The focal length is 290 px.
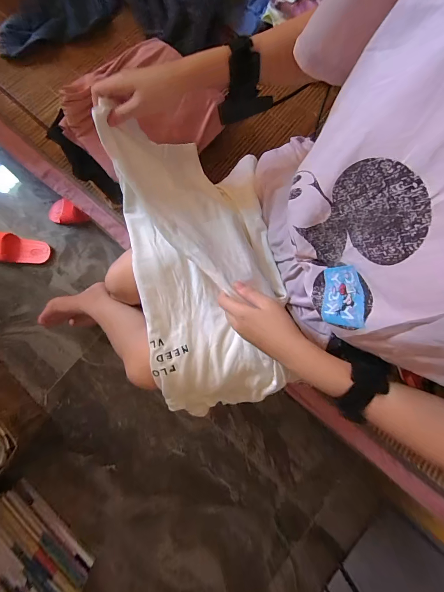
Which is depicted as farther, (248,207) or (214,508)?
(214,508)

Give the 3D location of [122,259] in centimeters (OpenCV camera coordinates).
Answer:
(-18.7, -7.2, 51.7)

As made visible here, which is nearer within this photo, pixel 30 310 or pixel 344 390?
pixel 344 390

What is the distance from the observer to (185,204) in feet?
1.406

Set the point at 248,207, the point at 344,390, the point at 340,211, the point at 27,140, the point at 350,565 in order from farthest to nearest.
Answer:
the point at 350,565 > the point at 27,140 > the point at 248,207 > the point at 344,390 > the point at 340,211

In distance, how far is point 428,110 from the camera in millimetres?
183

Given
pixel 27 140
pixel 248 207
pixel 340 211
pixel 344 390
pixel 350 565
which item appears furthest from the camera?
pixel 350 565

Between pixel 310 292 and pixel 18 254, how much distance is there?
90.0cm

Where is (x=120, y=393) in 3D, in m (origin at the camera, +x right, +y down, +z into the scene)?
(-0.313, 0.277, 0.909)

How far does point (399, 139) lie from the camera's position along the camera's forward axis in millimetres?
202

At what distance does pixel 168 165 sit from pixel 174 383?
0.349 metres

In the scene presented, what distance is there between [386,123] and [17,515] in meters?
1.110

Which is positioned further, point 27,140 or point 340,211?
point 27,140

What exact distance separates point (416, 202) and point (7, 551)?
1.067 metres

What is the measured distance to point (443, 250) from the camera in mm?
204

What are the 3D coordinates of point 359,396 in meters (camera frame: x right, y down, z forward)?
(0.141, 0.099, 0.357)

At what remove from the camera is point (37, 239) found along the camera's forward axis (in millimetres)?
886

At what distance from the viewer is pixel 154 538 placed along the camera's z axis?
919mm

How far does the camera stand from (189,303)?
486 mm

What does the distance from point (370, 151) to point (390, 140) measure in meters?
0.016

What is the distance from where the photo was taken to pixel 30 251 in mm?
859

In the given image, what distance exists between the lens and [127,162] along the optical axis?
0.378 meters

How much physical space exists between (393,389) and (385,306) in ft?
0.426
